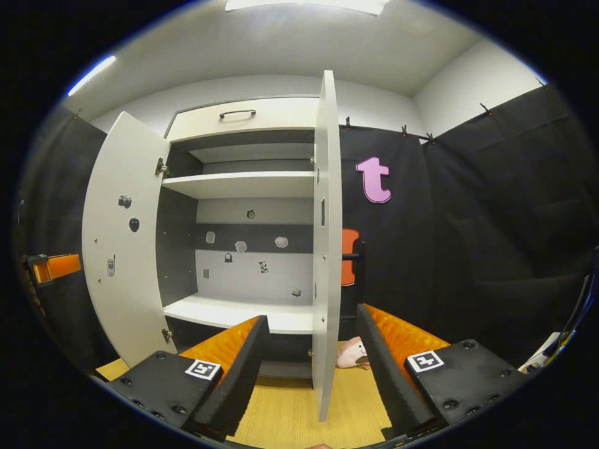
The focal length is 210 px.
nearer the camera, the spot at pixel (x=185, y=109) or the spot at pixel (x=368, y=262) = The spot at pixel (x=185, y=109).
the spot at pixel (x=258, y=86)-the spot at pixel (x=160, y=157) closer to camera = The spot at pixel (x=160, y=157).
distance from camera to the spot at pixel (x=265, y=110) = 51.6 centimetres.
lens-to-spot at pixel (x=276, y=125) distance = 50.6 centimetres.
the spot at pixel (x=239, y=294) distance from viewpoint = 72.3 centimetres.
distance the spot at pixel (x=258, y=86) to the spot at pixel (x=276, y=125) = 152.1 centimetres.
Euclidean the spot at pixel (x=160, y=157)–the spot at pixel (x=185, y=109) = 26.6 centimetres.
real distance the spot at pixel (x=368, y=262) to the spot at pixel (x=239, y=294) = 61.9 centimetres.
